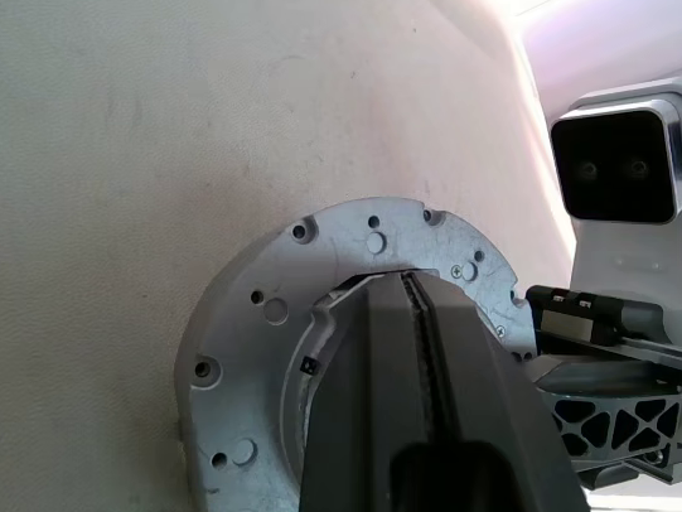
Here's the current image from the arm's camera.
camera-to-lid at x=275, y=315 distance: 10.3 cm.
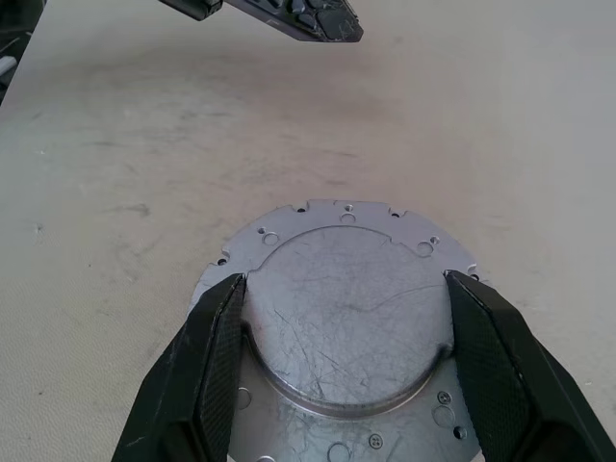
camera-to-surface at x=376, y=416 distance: 8.4 cm.
